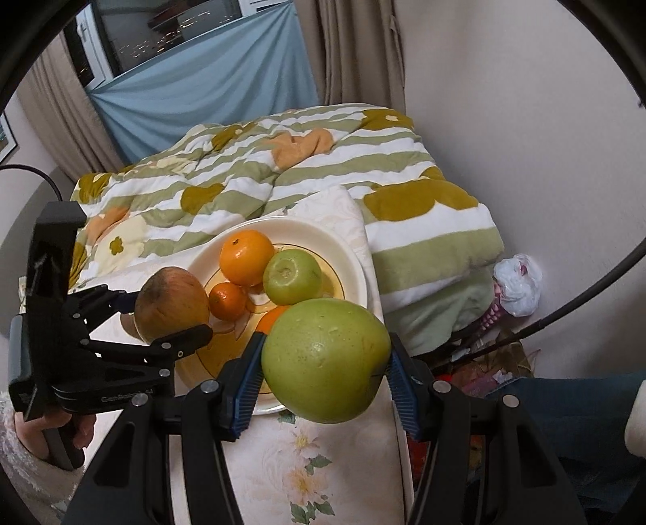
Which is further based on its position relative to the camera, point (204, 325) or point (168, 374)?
point (204, 325)

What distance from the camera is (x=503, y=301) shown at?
498 mm

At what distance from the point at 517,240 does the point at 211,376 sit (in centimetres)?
73.1

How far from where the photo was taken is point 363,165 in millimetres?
643

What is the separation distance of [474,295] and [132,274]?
0.656 m

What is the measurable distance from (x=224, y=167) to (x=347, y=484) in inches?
36.07

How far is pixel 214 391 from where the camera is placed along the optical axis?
0.071 m

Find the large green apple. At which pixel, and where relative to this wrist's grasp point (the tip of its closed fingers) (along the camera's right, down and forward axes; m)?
(327, 360), offset (0.000, -0.007, -0.046)

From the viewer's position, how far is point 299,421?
0.595 ft

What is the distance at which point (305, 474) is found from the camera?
0.154 m

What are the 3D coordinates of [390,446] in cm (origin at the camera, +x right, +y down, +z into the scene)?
(5.0, 12.9, 15.1)

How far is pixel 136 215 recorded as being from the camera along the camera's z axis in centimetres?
64.3

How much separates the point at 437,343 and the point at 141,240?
91.6 centimetres

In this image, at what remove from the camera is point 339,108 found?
93.1cm

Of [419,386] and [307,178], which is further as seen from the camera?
[307,178]

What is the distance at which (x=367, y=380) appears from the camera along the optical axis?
0.085 m

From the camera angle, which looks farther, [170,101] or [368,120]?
[170,101]

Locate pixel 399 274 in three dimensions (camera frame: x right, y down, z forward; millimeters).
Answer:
(127, -3, 405)
